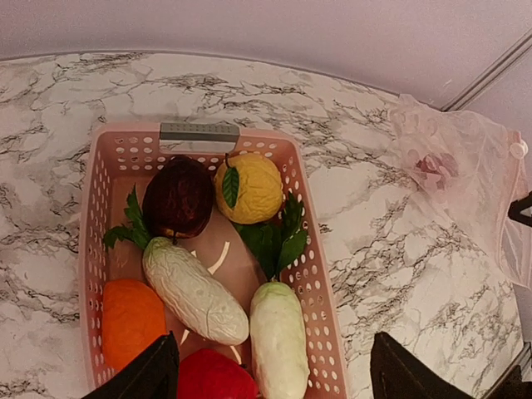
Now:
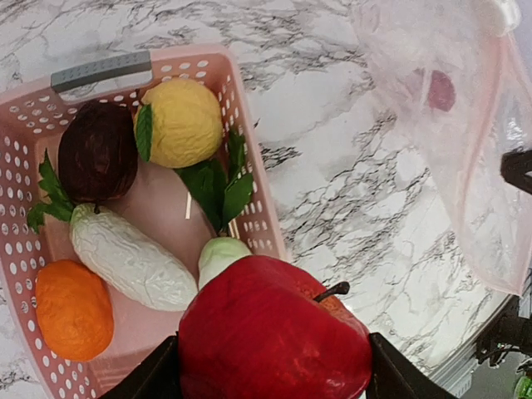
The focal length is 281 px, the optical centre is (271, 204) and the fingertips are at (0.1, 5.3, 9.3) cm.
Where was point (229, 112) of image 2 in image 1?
[287, 186]
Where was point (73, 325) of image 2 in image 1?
[141, 333]
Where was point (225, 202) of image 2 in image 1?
[282, 252]
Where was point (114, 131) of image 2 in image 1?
[203, 181]
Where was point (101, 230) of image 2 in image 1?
[178, 261]
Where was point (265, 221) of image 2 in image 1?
[316, 265]
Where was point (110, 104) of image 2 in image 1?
[196, 161]
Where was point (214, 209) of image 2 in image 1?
[270, 258]
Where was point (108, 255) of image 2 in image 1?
[180, 282]
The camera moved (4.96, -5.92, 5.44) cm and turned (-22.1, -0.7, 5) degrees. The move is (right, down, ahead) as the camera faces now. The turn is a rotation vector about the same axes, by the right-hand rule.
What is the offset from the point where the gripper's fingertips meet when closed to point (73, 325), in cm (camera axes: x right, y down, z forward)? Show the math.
Same point in image 1: (141, 333)
Lens distortion: too large to triangulate
Estimated depth ≈ 15.4 cm
Right of the camera ≈ -14.2 cm
Down from the camera ≈ 8.6 cm
From the fingertips = (right, down, depth) − fingertips = (-14.2, 8.6, 15.4) − (0.1, 5.3, 9.3) = (-14.3, 3.3, 6.1) cm
Between the fingers? no
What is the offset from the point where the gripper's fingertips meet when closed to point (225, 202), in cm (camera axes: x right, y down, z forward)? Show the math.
Same point in image 1: (282, 252)
Lens distortion: small
With the camera's turn undone = (282, 252) rotated by (22.1, 0.7, -5) degrees = (285, 141)
Parallax in y = 141 − 202 = -61 px
Pixels from centre = 141 − 204 = -63 px
Depth = (focal length × move down − pixels from centre × move ahead) / parallax = (281 × (-5.92) − (-63) × 5.44) / (-61) = (-1663.52 − (-342.72)) / (-61) = -1320.8 / (-61) = 21.7 cm
Right of the camera = (x − centre x) × depth / focal length = (225 − 271) × 21.7 / 281 = -3.6 cm
Down from the camera = (y − centre y) × depth / focal length = (202 − 204) × 21.7 / 281 = -0.2 cm
From the fingertips = (right, down, depth) − fingertips = (-3.6, -0.2, 21.7) − (0.1, 5.3, 9.3) = (-3.7, -5.5, 12.4) cm
Between the fingers? no
